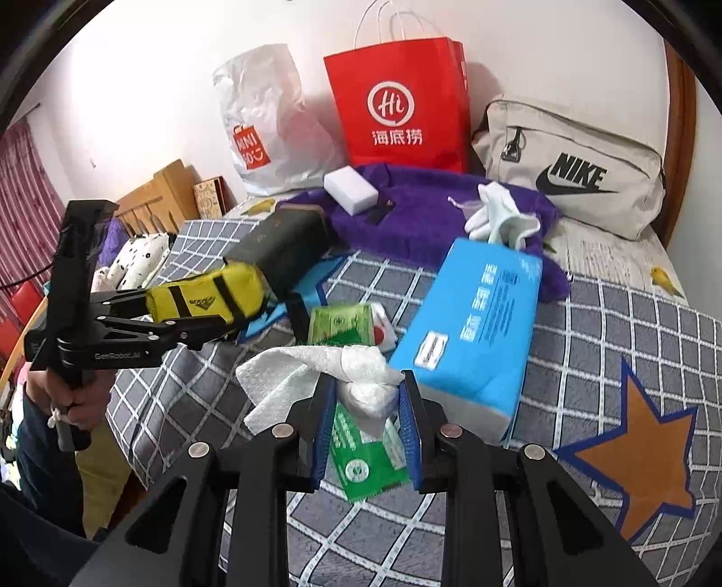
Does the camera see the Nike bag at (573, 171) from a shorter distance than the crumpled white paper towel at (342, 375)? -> no
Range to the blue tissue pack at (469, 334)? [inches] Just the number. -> 6.8
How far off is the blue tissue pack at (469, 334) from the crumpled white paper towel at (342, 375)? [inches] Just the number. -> 3.9
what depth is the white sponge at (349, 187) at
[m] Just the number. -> 0.402
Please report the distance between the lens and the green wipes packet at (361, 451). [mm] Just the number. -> 182
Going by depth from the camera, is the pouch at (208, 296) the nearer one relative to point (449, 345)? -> no
